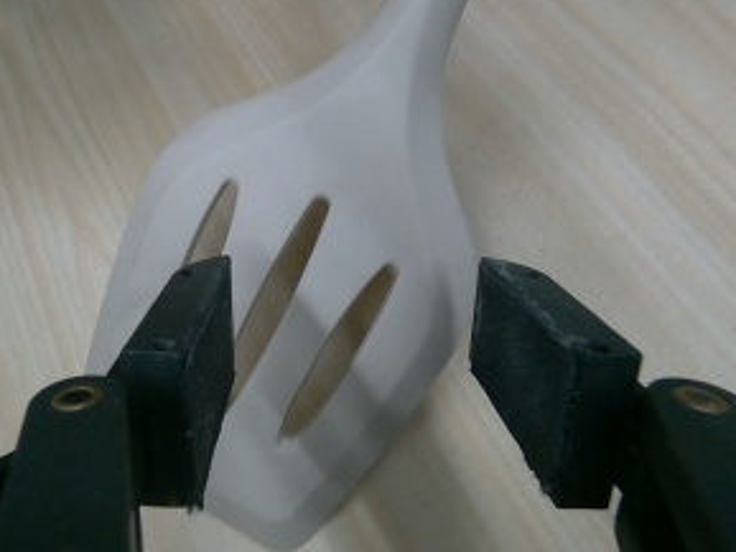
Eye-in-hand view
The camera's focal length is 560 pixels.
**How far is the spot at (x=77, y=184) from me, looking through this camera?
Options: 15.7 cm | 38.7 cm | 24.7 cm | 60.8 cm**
15.7 cm

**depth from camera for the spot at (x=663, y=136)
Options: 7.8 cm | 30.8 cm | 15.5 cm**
15.5 cm

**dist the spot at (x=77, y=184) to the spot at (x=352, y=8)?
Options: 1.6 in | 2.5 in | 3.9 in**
3.9 in

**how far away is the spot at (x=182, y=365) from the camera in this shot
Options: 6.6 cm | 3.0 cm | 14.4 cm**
6.6 cm

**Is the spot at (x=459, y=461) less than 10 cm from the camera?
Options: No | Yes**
No

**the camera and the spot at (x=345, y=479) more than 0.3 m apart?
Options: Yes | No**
No

